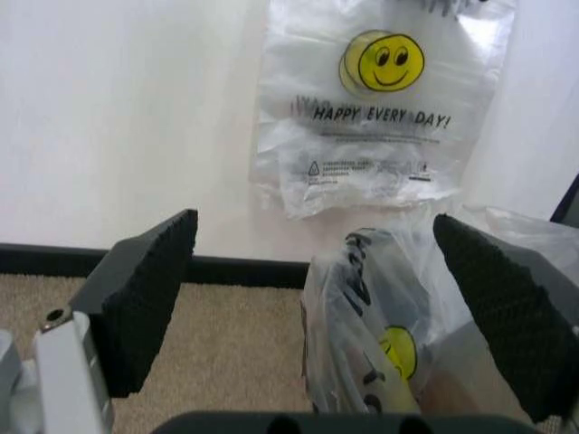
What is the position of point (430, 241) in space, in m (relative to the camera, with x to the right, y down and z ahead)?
(0.153, 0.019, 0.315)

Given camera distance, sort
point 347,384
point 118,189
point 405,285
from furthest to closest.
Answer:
point 118,189, point 405,285, point 347,384

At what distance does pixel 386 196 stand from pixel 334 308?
0.929 ft

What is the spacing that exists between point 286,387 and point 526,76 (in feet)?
1.85

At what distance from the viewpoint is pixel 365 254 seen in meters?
0.29

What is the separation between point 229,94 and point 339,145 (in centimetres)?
17.6

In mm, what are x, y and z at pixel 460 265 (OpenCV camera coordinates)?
(64, 13, 108)

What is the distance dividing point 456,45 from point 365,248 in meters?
0.28

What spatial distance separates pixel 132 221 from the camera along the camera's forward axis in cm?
51.4

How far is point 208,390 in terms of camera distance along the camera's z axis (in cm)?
46.0

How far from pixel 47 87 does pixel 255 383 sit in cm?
45.2

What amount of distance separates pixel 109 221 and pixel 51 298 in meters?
0.14

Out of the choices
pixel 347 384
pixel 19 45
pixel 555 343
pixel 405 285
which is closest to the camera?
pixel 555 343

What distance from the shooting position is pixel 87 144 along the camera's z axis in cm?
44.7

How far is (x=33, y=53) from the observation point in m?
0.39

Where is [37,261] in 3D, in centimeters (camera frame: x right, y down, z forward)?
(-45.1, 5.8, 52.0)

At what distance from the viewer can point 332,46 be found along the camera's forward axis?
37.8cm

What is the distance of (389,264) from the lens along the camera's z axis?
295mm

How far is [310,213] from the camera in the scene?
435 mm

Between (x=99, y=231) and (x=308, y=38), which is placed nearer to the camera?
(x=308, y=38)

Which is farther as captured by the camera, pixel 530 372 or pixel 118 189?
pixel 118 189

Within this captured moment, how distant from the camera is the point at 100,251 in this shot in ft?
1.74

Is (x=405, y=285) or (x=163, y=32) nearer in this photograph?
(x=405, y=285)
